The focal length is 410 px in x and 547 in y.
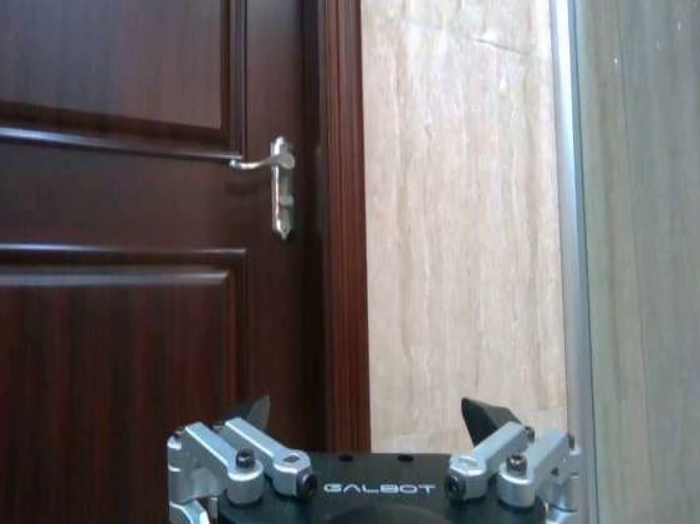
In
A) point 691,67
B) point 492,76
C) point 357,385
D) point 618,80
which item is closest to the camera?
point 357,385

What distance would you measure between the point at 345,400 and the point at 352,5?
1.745ft

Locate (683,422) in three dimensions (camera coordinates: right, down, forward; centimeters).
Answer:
(83.1, 30.2, 100.4)

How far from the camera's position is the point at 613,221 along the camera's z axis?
3.136 feet

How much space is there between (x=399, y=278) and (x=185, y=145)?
43.1 cm

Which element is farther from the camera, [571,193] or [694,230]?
[694,230]

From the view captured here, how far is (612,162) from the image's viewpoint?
974 millimetres

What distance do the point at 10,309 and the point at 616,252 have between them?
3.940 feet

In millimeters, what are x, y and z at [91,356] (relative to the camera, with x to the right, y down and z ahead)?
(-426, 117, 653)

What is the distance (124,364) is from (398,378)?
47.4 centimetres

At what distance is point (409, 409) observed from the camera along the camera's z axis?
2.432ft

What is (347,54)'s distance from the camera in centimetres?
73.1

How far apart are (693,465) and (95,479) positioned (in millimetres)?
1332

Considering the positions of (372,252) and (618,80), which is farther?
(618,80)

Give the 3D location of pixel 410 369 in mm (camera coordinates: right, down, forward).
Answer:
(112, 149, 748)

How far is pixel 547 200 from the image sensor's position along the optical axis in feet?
2.97

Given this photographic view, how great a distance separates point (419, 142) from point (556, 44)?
1.399 ft

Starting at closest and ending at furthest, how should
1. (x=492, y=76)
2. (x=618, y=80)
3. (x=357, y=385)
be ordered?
(x=357, y=385) → (x=492, y=76) → (x=618, y=80)

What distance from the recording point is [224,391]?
72.4 cm

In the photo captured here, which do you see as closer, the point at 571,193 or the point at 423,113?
the point at 423,113

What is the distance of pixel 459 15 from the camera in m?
0.86

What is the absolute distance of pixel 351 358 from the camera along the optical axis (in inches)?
27.09

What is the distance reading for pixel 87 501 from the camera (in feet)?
2.10
